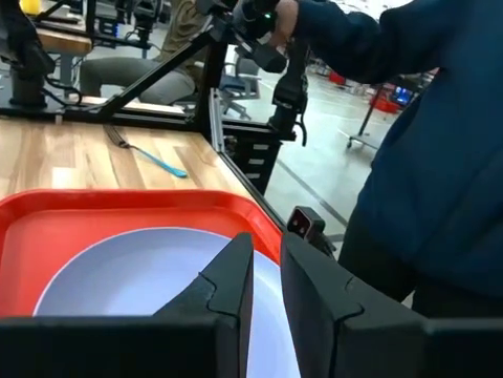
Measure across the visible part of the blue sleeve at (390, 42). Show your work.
Physical span ≈ 19.6 cm
Edges: (310, 42), (444, 42)
Apparent span = 444 − 310 = 134 px
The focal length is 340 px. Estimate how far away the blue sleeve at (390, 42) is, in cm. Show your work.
Distance = focal length × physical span ÷ apparent span = 340 × 19.6 ÷ 134 = 49.7 cm
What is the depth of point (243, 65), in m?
3.441
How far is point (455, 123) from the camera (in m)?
0.459
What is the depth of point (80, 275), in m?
0.319
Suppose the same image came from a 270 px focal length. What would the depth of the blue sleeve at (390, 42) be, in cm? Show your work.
Distance = focal length × physical span ÷ apparent span = 270 × 19.6 ÷ 134 = 39.5 cm
